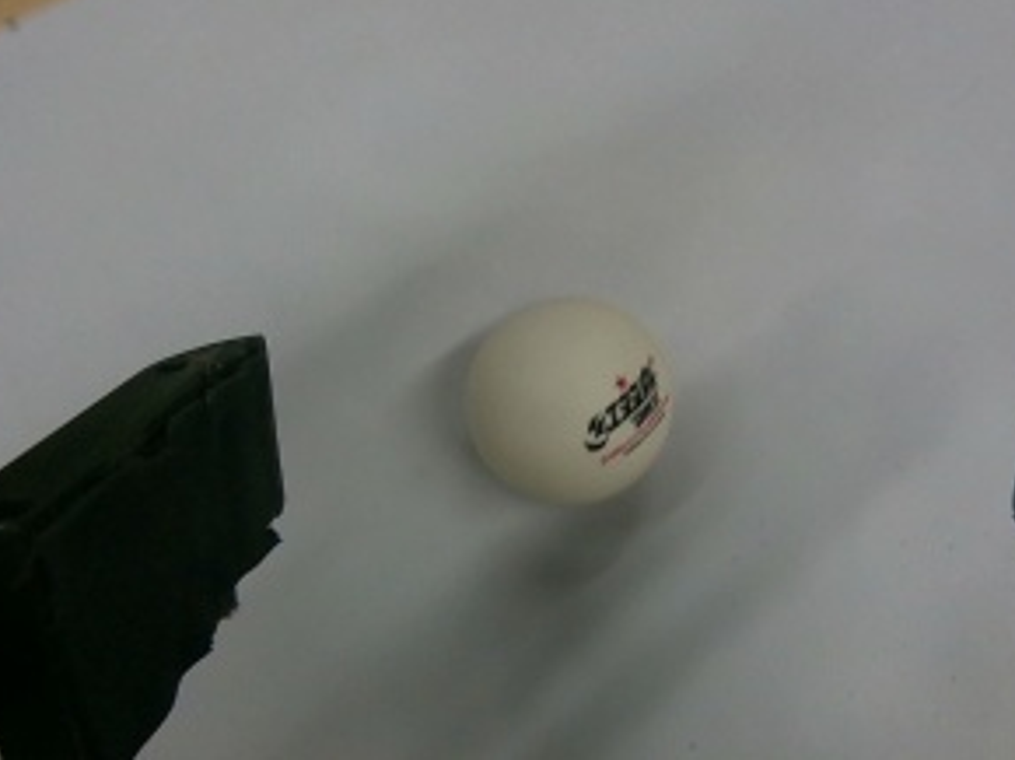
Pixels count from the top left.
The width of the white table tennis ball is 0.037m.
